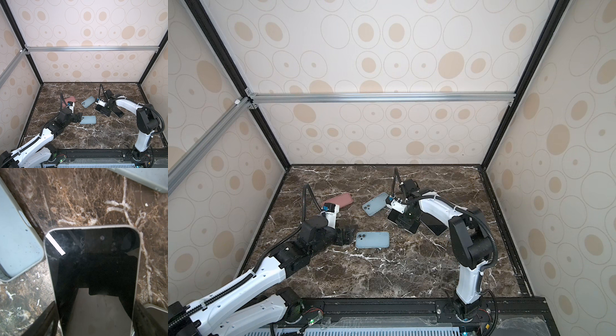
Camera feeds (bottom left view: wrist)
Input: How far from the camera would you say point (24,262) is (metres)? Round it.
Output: Approximately 0.15 m
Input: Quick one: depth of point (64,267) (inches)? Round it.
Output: Approximately 3 in
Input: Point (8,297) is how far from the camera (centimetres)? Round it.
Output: Approximately 16 cm
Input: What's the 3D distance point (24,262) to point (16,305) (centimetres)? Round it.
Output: Approximately 7 cm
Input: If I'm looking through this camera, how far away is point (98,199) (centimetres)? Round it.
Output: Approximately 13 cm
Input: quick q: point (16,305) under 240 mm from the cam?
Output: Yes
